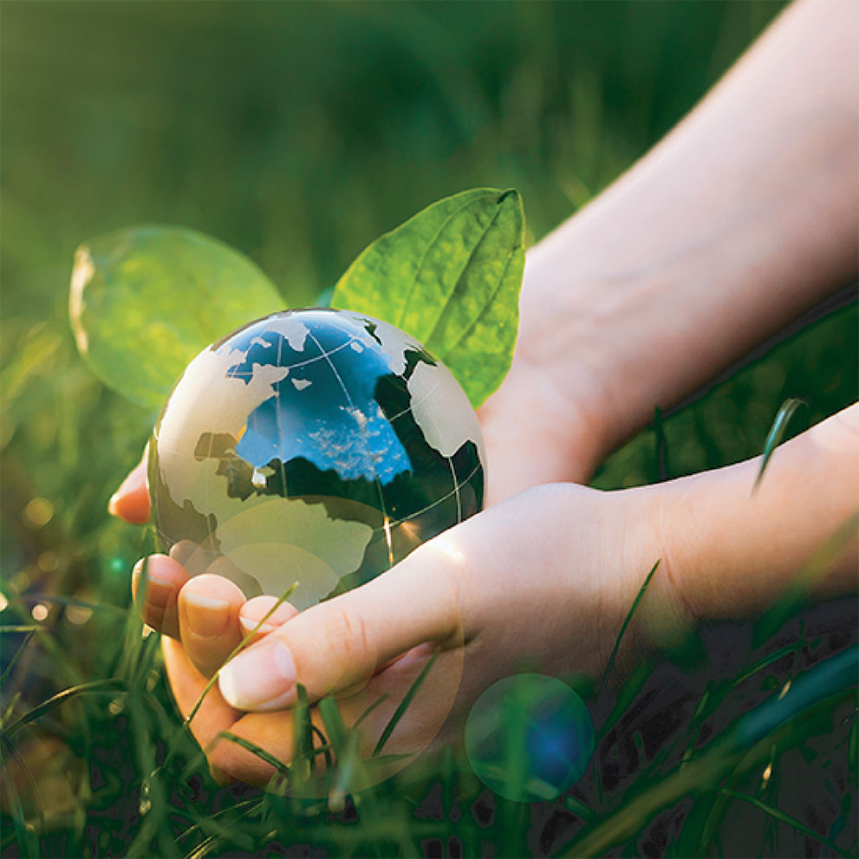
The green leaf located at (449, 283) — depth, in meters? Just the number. 0.387
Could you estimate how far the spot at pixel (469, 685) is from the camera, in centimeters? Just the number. 36.2
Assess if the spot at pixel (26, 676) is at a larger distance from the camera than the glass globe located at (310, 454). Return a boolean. true
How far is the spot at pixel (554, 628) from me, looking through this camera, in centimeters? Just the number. 36.5
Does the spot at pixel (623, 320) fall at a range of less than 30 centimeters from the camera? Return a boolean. false
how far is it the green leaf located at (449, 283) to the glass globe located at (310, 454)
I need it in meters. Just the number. 0.075
